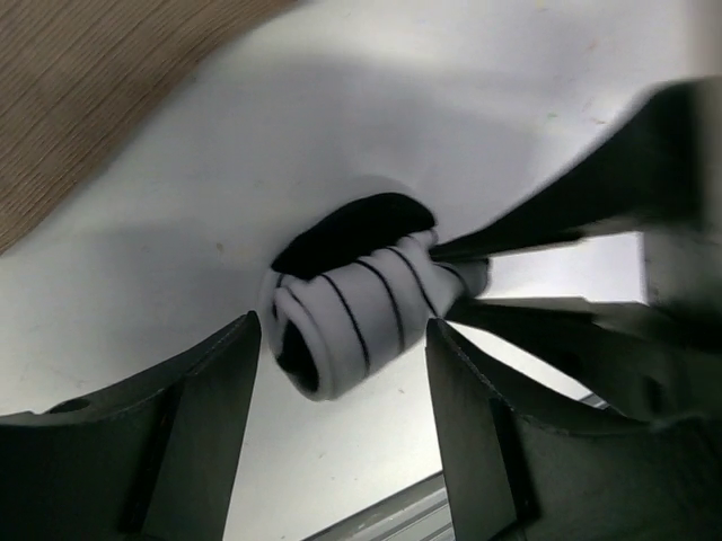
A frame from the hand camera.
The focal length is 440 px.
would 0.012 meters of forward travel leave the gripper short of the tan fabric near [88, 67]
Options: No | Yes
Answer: Yes
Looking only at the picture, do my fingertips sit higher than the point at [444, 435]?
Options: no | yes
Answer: yes
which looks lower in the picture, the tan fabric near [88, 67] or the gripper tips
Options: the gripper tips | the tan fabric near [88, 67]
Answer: the gripper tips
